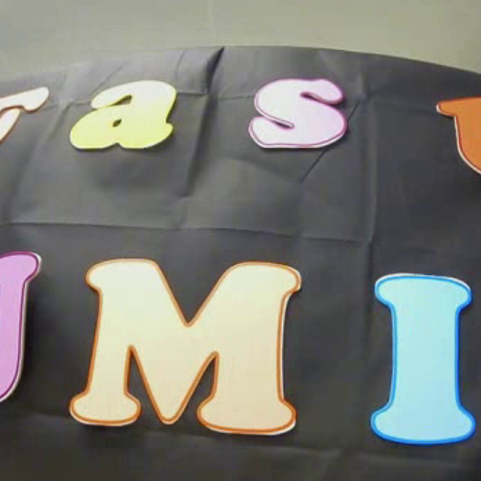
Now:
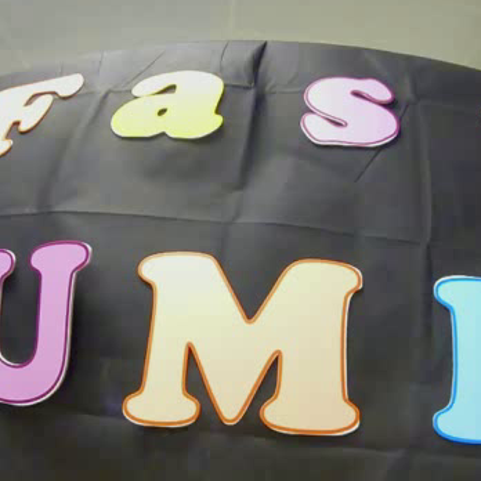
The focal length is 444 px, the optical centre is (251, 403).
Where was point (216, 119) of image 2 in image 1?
[166, 128]
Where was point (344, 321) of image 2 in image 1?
[281, 322]
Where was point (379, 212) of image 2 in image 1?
[322, 212]
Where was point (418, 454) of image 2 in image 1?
[356, 453]
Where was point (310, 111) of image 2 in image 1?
[259, 115]
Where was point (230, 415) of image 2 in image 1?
[168, 414]
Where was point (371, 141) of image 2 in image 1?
[316, 142]
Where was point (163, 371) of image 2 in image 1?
[107, 372]
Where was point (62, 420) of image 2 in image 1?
[21, 420]
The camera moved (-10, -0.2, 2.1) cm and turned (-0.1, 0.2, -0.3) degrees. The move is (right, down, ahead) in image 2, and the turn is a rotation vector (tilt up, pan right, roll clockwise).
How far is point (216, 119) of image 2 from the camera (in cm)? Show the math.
Same point in image 1: (166, 128)
Lens distortion: too large to triangulate
Depth by eye: about 69.6 cm
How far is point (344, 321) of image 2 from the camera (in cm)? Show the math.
Same point in image 1: (281, 322)
Lens distortion: too large to triangulate
Depth by eye: about 68.0 cm
